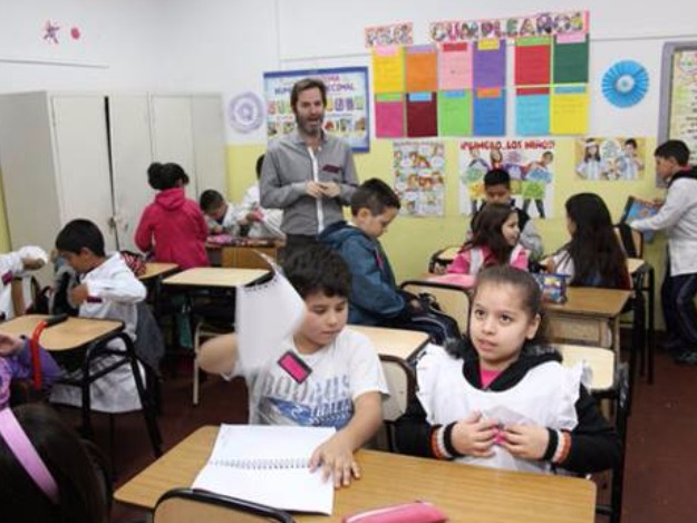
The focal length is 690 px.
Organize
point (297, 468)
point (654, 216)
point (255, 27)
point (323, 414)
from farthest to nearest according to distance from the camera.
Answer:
1. point (255, 27)
2. point (654, 216)
3. point (323, 414)
4. point (297, 468)

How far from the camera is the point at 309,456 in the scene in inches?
61.6

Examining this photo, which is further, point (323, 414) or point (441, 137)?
point (441, 137)

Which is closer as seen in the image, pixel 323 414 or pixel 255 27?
pixel 323 414

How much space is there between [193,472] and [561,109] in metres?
3.89

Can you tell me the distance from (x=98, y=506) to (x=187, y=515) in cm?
30

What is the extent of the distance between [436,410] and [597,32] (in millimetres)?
3678

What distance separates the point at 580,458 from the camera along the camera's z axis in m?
1.53

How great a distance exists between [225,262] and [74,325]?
173 centimetres

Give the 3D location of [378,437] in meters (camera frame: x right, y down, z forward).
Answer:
(0.09, 0.55, 2.16)

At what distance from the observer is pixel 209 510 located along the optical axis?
4.24 ft

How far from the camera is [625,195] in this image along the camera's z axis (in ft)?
15.4

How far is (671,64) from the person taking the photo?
14.5ft

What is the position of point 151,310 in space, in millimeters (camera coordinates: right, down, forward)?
(-1044, 260, 3660)

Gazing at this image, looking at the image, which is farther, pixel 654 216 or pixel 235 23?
pixel 235 23

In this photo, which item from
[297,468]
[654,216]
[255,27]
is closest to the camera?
[297,468]

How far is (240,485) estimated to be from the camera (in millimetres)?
1470

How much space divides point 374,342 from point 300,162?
57.7 inches

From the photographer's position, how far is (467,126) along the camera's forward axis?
495 centimetres

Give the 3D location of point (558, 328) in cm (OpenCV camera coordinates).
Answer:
(96, 31, 319)

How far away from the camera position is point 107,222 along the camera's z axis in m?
4.68

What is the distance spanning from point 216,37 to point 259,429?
4594 millimetres

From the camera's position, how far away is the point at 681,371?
4.16m
